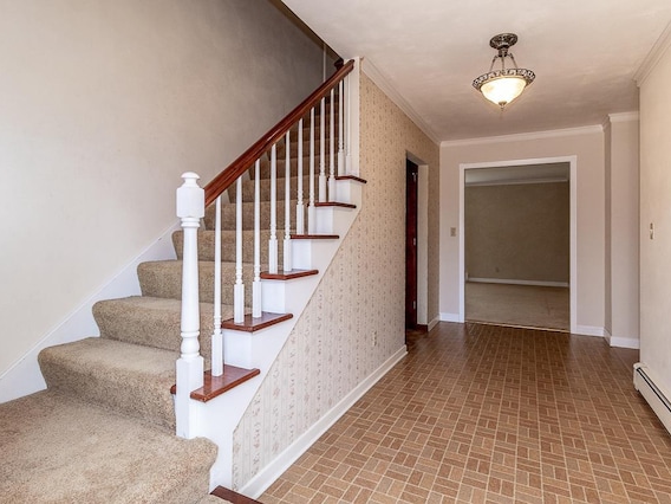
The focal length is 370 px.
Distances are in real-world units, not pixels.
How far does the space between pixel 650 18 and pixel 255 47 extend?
9.73ft

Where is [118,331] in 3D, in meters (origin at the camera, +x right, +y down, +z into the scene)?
(-1.22, 0.45, 2.15)

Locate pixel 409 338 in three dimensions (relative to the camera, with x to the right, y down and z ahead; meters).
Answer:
(0.89, 1.04, 4.44)

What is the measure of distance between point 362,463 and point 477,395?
1.23 metres

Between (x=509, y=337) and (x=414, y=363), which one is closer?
(x=414, y=363)

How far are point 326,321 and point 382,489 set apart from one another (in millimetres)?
959

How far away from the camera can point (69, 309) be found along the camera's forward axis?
213 centimetres

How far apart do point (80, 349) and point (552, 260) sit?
9654 mm

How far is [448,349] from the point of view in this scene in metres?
3.97

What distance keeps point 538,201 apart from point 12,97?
31.8ft

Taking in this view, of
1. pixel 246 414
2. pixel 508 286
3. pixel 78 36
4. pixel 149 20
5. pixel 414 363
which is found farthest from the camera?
pixel 508 286

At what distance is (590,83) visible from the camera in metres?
3.20

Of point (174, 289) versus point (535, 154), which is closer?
point (174, 289)

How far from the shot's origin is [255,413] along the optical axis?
1.78 meters

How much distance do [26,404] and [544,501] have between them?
97.8 inches

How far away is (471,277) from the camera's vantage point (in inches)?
395

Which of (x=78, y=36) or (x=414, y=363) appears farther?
(x=414, y=363)

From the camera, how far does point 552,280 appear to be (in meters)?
9.02

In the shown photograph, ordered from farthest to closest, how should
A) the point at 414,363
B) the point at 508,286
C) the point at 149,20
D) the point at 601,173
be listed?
the point at 508,286
the point at 601,173
the point at 414,363
the point at 149,20

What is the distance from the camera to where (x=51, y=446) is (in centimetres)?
148

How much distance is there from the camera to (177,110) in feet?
8.98

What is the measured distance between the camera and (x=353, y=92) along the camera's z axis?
2796mm

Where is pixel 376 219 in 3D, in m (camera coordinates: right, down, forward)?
(0.35, -0.27, 3.15)
